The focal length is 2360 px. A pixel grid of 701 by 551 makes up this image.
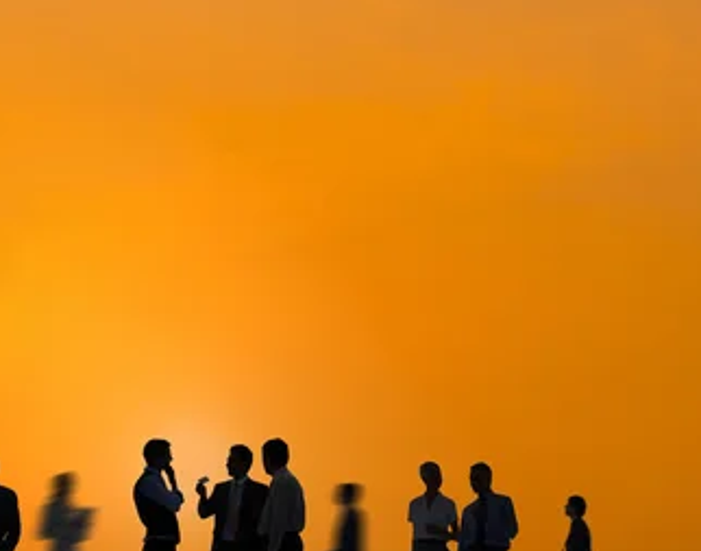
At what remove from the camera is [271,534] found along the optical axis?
1272 inches

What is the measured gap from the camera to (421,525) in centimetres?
3451

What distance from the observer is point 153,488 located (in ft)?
106

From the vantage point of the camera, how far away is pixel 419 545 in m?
34.5

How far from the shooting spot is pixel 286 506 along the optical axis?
3235 cm

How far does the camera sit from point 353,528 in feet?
109

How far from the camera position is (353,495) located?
33299mm
